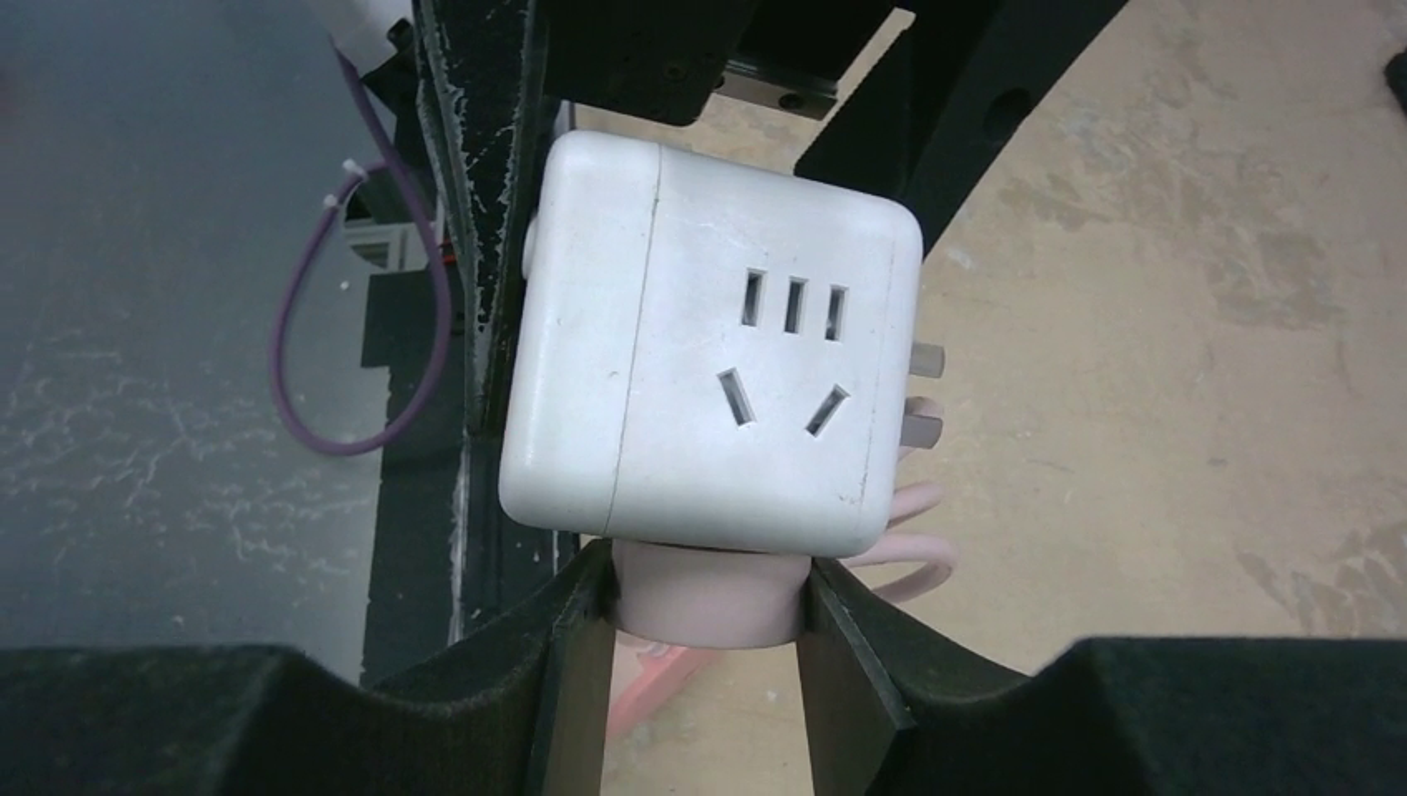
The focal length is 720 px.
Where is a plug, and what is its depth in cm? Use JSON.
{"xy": [705, 402], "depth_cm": 10.0}
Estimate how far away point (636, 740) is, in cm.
35.9
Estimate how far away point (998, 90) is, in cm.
11.7
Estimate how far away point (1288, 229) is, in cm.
47.2
